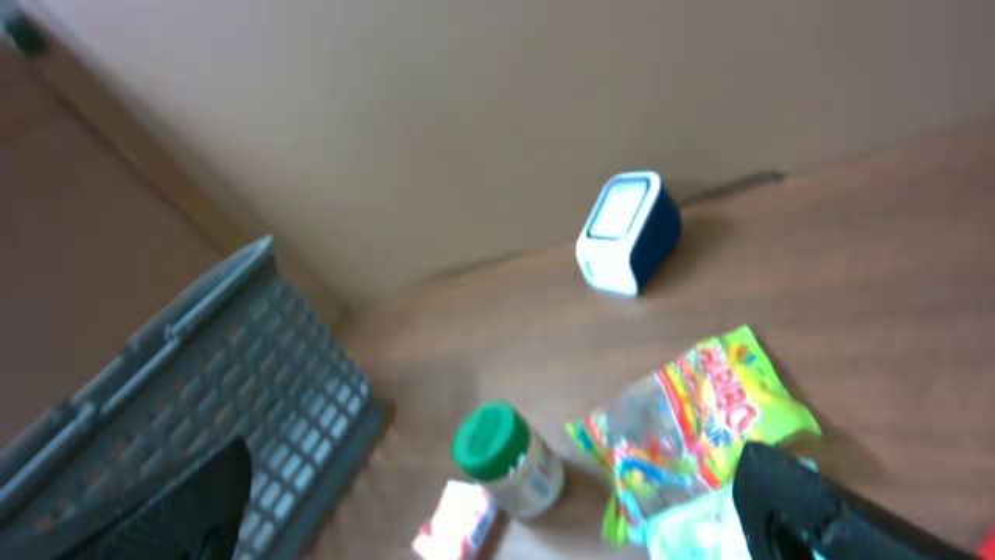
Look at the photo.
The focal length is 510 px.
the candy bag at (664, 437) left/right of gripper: right
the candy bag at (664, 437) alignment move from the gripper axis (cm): right: 12.5 and down: 19.0
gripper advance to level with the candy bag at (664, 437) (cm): 21.8
